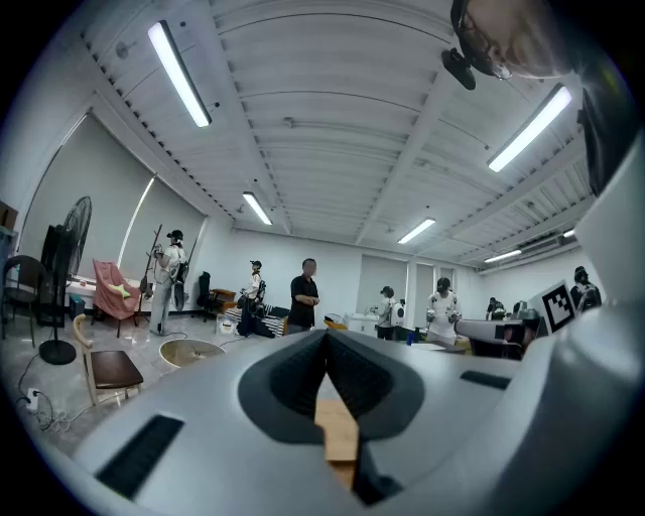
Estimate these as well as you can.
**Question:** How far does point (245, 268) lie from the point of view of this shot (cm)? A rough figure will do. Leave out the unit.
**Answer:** 394

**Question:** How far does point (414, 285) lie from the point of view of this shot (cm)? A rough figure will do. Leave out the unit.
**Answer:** 401

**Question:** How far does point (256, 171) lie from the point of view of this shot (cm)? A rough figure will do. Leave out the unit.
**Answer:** 188

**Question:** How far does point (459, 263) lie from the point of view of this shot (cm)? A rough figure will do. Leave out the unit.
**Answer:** 388

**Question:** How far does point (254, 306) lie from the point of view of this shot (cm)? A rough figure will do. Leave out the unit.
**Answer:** 295

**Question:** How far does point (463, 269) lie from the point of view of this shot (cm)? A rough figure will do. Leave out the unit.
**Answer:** 400

